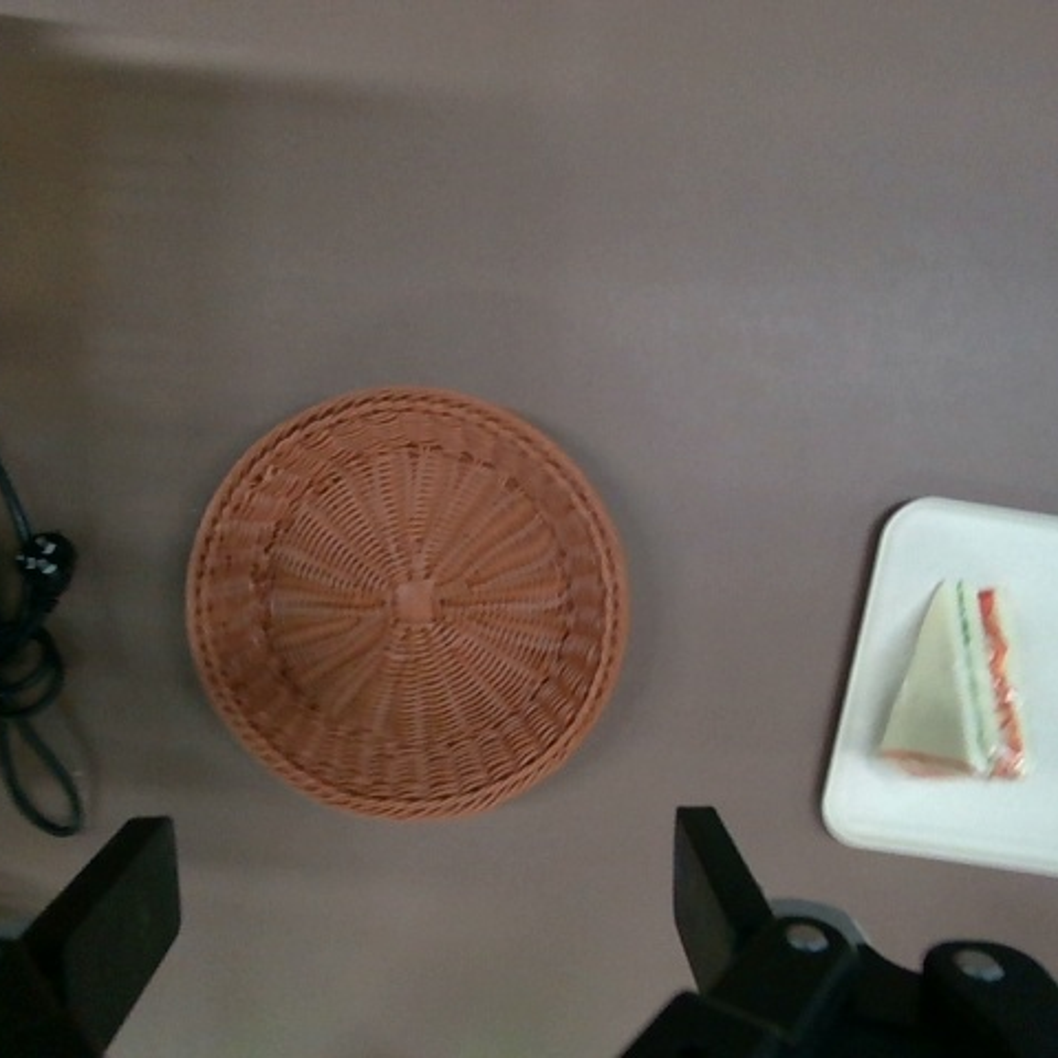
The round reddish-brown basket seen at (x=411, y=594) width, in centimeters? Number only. 29.1
